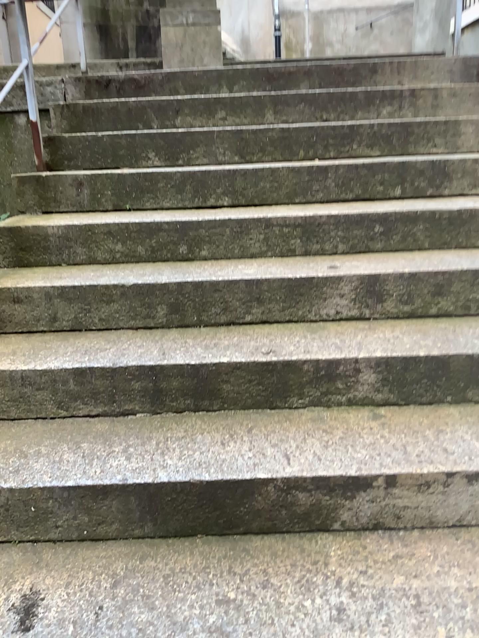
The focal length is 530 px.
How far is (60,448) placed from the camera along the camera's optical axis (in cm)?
141

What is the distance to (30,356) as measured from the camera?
1625 millimetres

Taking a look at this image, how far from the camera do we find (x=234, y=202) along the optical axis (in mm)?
2312

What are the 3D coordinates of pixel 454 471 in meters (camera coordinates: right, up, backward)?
(0.51, -0.38, -1.26)

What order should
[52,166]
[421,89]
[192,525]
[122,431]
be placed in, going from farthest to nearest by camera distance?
1. [421,89]
2. [52,166]
3. [122,431]
4. [192,525]

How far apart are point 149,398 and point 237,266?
612 mm

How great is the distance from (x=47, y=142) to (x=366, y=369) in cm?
192

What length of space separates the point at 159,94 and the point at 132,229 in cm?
115

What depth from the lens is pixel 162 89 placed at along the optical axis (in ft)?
9.51

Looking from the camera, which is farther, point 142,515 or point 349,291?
point 349,291

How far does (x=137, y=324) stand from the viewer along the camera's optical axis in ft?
5.86

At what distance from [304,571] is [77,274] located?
3.95 ft

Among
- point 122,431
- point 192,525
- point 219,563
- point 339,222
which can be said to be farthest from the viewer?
point 339,222

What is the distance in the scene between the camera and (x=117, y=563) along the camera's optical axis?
1.23 metres

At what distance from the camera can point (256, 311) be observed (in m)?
1.77

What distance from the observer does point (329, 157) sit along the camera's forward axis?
8.31ft

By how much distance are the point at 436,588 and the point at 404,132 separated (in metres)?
2.14

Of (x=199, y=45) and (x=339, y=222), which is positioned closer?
(x=339, y=222)

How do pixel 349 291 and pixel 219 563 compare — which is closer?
pixel 219 563

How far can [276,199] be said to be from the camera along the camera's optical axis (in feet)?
7.62

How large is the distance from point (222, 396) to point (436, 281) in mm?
842

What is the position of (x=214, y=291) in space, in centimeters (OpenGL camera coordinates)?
(-8, 7, -178)

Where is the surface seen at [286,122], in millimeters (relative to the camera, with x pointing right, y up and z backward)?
(246, 965, -2697)
